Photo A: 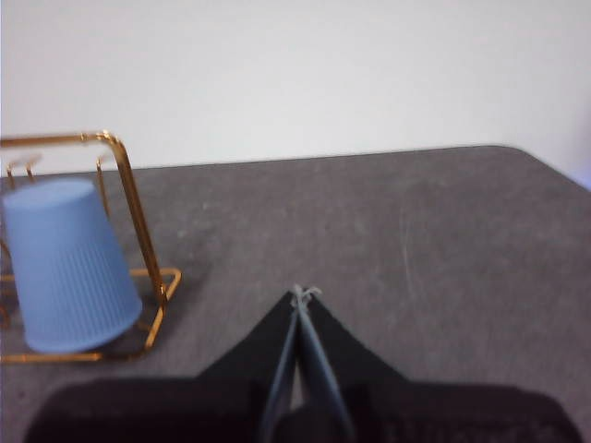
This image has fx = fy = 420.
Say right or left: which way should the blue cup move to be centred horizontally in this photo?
right
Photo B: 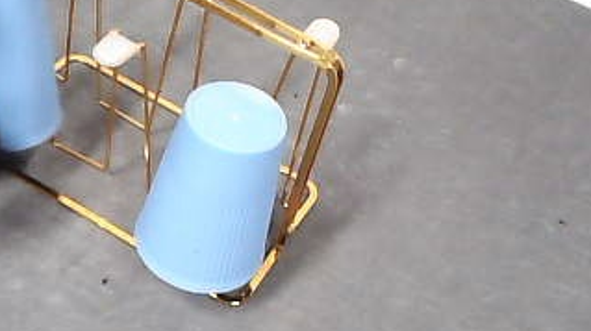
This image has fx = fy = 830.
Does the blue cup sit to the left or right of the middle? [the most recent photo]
left
